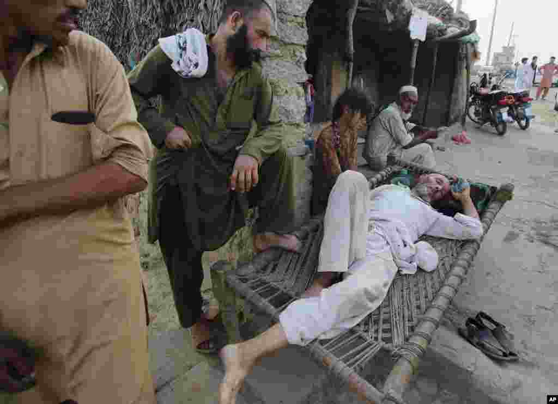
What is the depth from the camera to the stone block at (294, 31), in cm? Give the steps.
Edge pixels: (291, 14), (291, 44)
Real size across the view ≈ 21.9 cm
Size in pixels = 44 - 14 = 30 px
Focal length ≈ 340 px
Depth = focal length · real size / size in pixels = 340 · 21.9 / 30 = 248.2 cm
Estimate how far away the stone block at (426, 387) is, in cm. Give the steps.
Edge pixels: (415, 386), (439, 386)
Real size across the view ≈ 15.3 cm
Size in pixels = 439 - 415 = 24 px
Depth = focal length · real size / size in pixels = 340 · 15.3 / 24 = 216.8 cm
